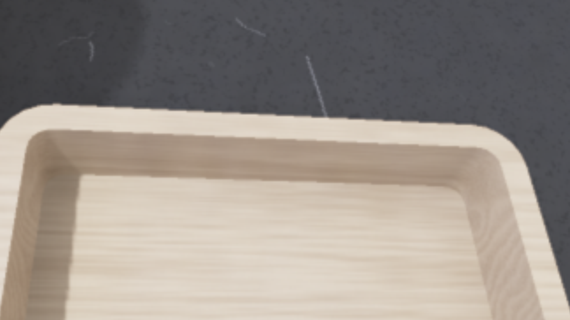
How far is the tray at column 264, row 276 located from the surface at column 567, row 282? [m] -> About 0.074 m.
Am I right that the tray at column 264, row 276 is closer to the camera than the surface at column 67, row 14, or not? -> Yes.
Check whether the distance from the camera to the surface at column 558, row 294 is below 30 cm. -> Yes.
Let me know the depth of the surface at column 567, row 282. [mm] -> About 139 mm.
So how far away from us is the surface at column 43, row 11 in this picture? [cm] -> About 15.5 cm.
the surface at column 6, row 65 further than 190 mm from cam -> No.
